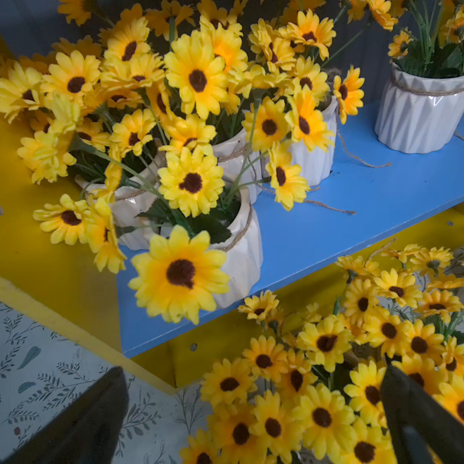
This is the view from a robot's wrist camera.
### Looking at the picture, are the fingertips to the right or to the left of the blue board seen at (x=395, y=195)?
Left

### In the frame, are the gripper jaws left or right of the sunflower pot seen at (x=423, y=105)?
Left

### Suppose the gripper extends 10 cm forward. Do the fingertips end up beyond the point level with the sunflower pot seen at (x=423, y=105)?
No

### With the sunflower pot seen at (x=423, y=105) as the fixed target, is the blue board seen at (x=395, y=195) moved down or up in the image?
Up

